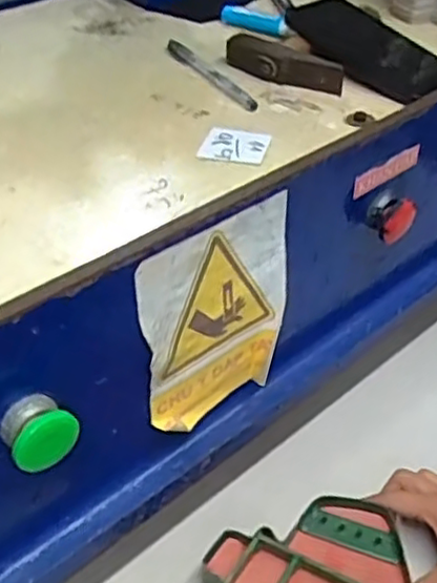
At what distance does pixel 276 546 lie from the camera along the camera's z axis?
57.4 cm

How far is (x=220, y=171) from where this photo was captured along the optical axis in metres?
0.51

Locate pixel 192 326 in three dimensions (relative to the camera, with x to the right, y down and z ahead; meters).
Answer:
(-0.017, 0.024, 0.494)

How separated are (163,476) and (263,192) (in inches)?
8.84

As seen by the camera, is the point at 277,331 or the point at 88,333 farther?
the point at 277,331

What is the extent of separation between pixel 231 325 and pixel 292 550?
20.0 centimetres

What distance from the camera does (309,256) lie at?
553 millimetres

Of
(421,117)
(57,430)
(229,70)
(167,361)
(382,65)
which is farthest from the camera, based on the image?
(382,65)

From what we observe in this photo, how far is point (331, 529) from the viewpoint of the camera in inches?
23.23

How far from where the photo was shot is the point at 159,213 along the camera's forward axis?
46.8 cm

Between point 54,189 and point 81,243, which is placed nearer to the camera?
point 81,243

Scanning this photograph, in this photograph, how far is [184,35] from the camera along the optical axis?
677 millimetres

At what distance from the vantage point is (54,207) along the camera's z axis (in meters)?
0.48

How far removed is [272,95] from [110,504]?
345 mm

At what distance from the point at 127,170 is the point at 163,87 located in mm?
131

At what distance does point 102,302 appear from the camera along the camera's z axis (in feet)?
1.39

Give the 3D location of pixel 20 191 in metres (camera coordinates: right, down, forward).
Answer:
(-0.132, -0.067, 0.493)

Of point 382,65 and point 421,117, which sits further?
point 382,65

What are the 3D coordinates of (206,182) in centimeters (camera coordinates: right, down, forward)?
(-0.8, -7.5, 49.5)

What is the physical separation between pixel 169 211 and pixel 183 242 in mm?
35

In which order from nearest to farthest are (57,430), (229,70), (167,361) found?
1. (57,430)
2. (167,361)
3. (229,70)

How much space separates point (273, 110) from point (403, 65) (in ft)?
0.89

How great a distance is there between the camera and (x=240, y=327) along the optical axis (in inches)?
20.86
